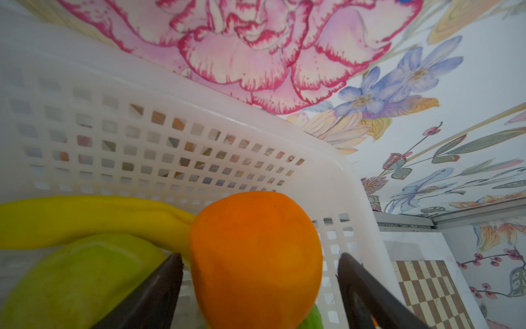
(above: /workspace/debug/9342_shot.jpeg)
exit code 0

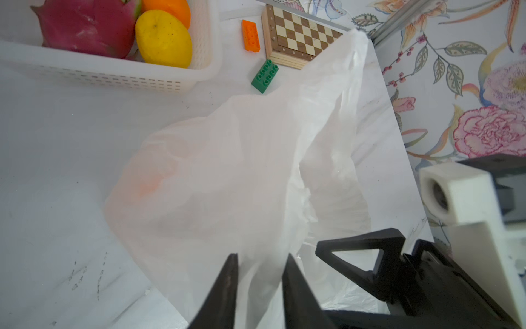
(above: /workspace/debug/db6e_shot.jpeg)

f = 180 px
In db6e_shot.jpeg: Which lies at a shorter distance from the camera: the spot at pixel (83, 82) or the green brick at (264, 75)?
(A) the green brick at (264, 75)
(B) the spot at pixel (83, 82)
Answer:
(B)
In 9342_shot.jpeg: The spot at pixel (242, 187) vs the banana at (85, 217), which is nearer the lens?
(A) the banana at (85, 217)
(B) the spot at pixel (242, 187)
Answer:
(A)
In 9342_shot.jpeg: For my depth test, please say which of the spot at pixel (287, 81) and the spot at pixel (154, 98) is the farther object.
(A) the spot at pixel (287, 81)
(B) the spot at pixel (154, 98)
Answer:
(A)
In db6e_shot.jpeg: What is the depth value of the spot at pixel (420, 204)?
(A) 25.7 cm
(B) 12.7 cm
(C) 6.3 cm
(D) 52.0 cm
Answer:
(D)
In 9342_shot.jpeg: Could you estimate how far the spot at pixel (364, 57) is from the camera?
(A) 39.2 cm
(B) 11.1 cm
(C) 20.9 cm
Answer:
(B)
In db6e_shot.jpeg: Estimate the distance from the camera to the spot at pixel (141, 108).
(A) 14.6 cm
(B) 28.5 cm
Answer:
(B)
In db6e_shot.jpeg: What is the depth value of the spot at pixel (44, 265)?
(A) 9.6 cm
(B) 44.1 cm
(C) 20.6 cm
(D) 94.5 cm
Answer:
(C)
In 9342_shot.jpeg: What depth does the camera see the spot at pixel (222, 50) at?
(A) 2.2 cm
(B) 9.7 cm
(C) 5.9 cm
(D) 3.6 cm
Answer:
(B)
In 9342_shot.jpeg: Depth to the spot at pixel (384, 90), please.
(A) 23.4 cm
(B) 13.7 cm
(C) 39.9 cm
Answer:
(B)
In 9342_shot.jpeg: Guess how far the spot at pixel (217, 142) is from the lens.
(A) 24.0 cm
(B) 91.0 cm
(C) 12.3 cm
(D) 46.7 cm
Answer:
(C)
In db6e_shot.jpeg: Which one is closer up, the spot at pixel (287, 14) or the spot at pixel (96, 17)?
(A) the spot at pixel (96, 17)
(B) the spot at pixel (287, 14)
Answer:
(A)
